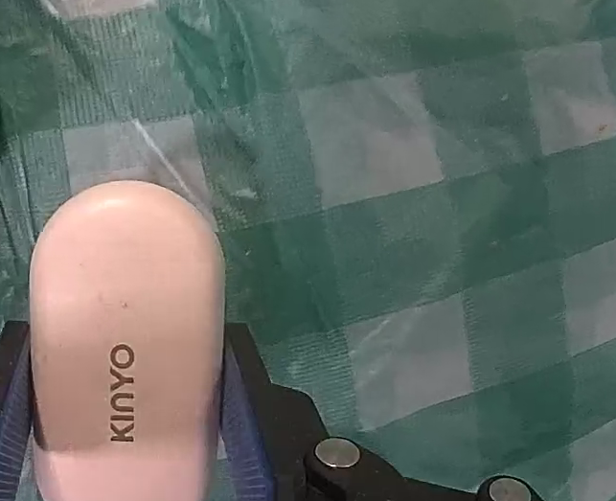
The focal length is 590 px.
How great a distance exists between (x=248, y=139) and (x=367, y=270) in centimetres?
4.5

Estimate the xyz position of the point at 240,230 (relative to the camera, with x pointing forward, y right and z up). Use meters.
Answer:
(0.145, -0.017, 0.005)

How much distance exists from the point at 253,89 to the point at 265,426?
8.6 centimetres

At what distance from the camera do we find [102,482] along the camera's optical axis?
0.334 ft

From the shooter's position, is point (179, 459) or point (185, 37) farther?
point (185, 37)

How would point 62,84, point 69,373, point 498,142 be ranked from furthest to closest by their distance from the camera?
point 498,142, point 62,84, point 69,373

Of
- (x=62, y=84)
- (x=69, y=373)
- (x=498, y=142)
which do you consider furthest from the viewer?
(x=498, y=142)

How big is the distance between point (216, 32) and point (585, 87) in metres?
0.11

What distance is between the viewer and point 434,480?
6.39 inches

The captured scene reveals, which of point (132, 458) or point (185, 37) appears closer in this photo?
point (132, 458)

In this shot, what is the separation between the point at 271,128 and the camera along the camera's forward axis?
145mm

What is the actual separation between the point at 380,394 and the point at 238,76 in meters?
0.09

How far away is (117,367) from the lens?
0.326 ft

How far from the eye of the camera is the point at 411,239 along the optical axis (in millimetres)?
155

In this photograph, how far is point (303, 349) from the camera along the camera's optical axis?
150 millimetres

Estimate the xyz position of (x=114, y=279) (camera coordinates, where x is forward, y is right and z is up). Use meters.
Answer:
(0.098, -0.033, -0.005)

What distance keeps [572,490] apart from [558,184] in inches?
3.92

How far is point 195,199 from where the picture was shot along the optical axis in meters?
0.14

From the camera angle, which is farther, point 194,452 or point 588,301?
point 588,301

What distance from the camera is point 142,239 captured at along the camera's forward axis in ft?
0.33

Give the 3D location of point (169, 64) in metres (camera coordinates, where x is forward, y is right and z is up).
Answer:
(0.138, -0.033, 0.046)

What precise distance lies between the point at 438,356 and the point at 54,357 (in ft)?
0.34

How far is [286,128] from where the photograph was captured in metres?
0.14
